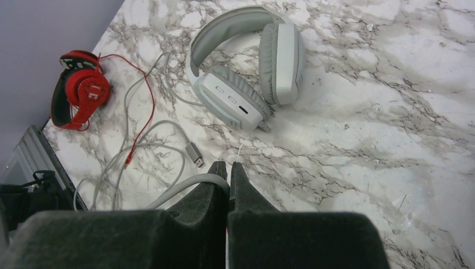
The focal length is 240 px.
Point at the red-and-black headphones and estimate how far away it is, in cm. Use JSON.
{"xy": [83, 88], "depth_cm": 50.4}
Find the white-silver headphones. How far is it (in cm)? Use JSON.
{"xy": [226, 94], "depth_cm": 31.8}
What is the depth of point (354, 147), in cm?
32.0
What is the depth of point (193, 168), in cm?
42.2
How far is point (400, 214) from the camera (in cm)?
28.2
